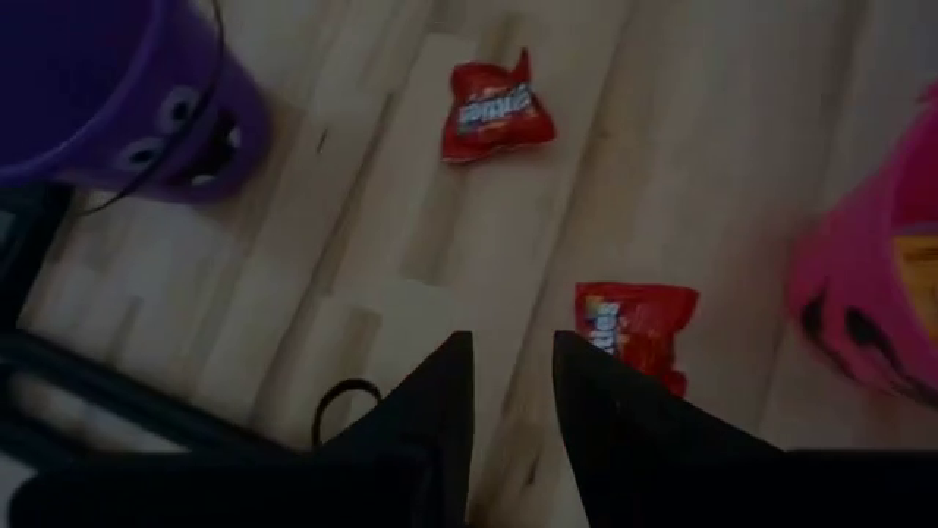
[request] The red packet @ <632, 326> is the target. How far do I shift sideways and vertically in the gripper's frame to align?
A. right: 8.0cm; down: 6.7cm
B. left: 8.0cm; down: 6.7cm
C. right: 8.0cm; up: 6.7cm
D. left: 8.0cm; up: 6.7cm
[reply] A. right: 8.0cm; down: 6.7cm
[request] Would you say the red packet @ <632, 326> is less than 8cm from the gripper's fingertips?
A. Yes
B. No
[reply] B. No
